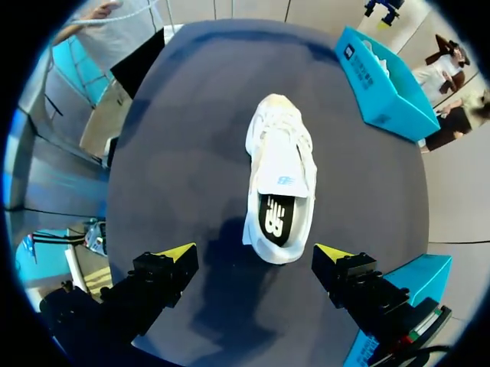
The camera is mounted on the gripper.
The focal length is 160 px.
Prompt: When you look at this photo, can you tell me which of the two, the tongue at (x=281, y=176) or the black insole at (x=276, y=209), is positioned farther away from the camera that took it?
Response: the black insole

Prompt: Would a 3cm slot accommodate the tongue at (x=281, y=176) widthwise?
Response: no

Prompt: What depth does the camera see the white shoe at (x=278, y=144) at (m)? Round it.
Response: 0.21m

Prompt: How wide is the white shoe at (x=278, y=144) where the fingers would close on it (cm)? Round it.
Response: 8cm

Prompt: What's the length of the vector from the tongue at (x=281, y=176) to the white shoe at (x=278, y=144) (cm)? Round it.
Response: 5cm

